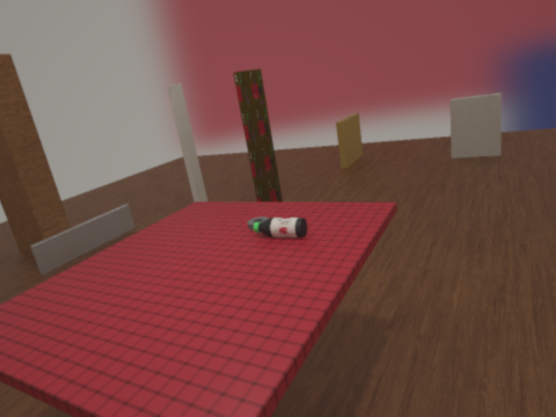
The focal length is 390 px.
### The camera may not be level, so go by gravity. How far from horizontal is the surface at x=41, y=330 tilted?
about 0 degrees

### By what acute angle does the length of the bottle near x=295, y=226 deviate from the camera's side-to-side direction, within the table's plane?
about 24 degrees

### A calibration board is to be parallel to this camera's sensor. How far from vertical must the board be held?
about 18 degrees

